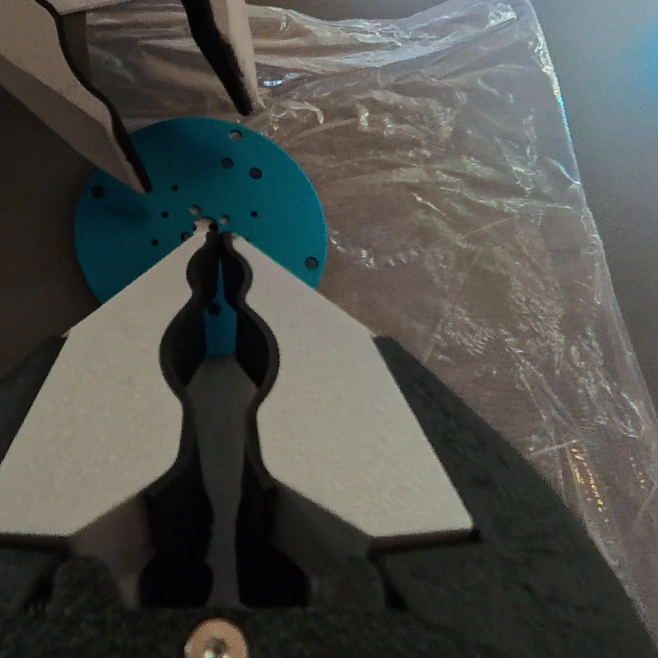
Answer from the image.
Could you check which is nearer to the camera, the surface at column 211, row 317 or the surface at column 492, row 230? Answer: The surface at column 211, row 317
Estimate depth: the surface at column 509, row 194. Answer: 207 mm
Find the real distance, not the image one, between the surface at column 444, row 292 and the surface at column 551, row 452. Answer: 59 mm
The surface at column 354, row 170 closer than 400 mm to the lens? True or false? Answer: True
How far is the surface at column 444, row 292 from me, looking through this camera? Answer: 188 mm
